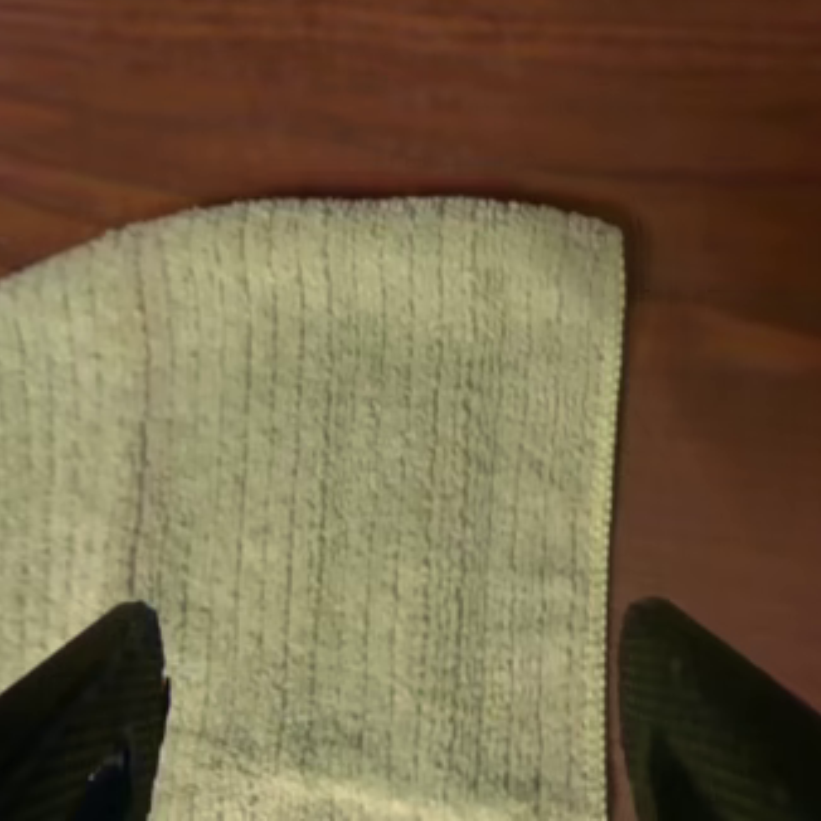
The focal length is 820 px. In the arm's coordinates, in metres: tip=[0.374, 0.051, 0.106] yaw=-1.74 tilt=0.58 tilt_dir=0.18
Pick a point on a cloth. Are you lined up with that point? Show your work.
Cloth: at (255, 421)
Where the gripper would land: (480, 553)
Gap right in the picture ~ -0.059 m
Gap up in the picture ~ 0.032 m
Picture right, in the arm's axes = (cos(yaw), sin(yaw)) = (cos(-1.74), sin(-1.74)) = (-0.168, -0.986)
Picture up, in the arm's axes = (-sin(yaw), cos(yaw)) = (0.986, -0.168)
Move = gap right * picture right + gap up * picture up = -0.059 * (-0.168, -0.986) + 0.032 * (0.986, -0.168) = (0.041, 0.053) m
Target = tip + move = (0.374, 0.051) + (0.041, 0.053) = (0.415, 0.104) m
Length of the move = sqrt(0.041**2 + 0.053**2) = 0.067 m
Lined up (within 0.02 m)? 0.067 >= 0.02, so no
